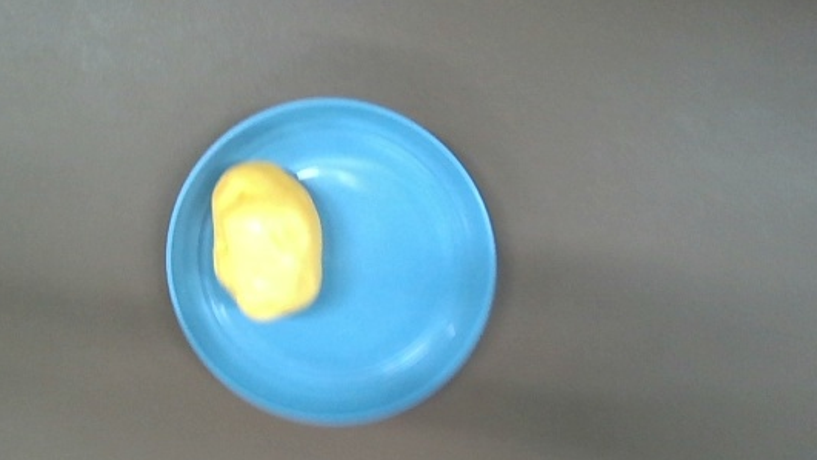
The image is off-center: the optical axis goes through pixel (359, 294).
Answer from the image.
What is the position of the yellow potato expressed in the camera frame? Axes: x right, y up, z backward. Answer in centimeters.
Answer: (-5.1, 4.4, -32.5)
